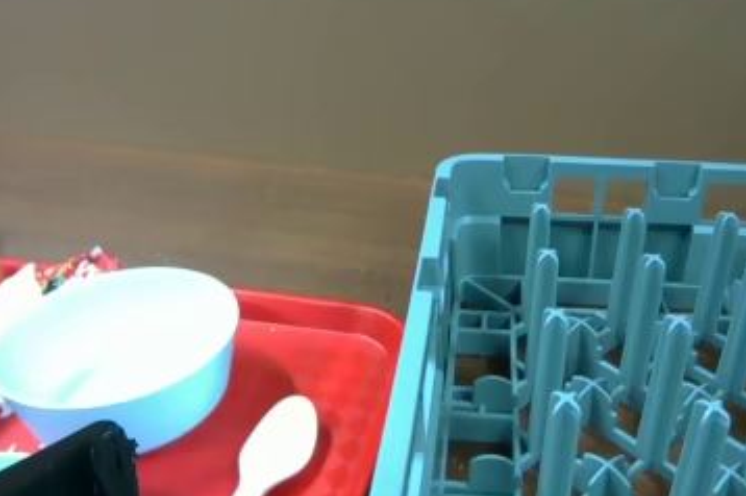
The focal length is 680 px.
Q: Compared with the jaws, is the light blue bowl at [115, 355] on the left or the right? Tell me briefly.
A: The light blue bowl? left.
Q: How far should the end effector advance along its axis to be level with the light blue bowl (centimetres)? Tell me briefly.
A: Around 24.1 cm to go.
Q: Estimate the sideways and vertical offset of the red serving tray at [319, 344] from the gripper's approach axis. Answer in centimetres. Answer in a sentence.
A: Move 8.3 cm left and 17.5 cm down.
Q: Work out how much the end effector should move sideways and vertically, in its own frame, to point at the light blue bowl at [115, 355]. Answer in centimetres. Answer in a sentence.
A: Go 19.5 cm left and 16.4 cm down.
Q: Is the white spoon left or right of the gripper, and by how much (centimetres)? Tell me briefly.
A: About 8.5 cm left.
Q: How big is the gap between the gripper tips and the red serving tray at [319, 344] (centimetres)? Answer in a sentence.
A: I estimate 33.0 cm.
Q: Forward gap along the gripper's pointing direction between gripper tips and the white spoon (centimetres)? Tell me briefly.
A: About 17.3 cm.
